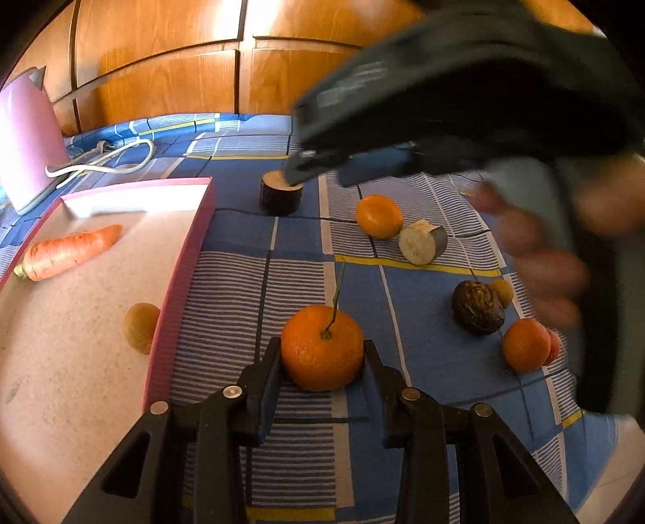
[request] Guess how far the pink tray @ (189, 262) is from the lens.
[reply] 0.131 m
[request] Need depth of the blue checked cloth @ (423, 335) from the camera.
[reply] 0.139 m
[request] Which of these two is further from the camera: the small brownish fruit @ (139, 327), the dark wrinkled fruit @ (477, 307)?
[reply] The dark wrinkled fruit
